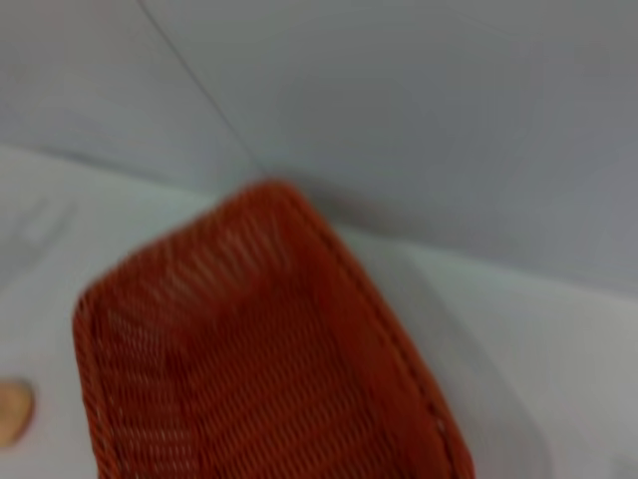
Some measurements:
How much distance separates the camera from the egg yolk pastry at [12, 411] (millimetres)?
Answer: 560
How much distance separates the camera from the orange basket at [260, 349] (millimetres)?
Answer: 508
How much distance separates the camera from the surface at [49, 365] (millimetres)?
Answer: 598
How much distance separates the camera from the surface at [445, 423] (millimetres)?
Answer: 352
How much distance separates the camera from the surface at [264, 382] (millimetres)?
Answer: 489
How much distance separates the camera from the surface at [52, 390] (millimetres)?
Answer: 578
